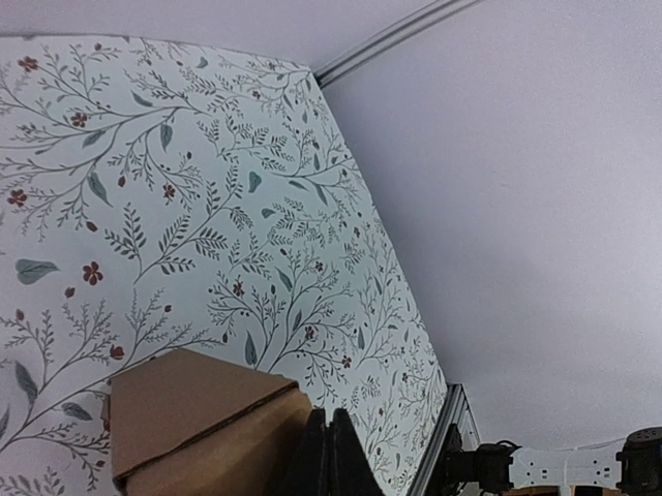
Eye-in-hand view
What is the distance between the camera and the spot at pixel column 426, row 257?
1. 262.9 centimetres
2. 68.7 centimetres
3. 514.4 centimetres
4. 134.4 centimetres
2
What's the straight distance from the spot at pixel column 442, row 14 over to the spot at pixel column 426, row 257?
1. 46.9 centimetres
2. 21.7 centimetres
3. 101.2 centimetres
1
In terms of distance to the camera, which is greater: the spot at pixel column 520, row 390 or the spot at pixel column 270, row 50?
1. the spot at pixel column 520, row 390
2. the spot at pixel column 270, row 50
1
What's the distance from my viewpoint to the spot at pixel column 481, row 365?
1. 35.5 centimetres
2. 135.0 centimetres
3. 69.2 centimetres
3
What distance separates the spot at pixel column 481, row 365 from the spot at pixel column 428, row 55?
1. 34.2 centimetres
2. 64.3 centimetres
2
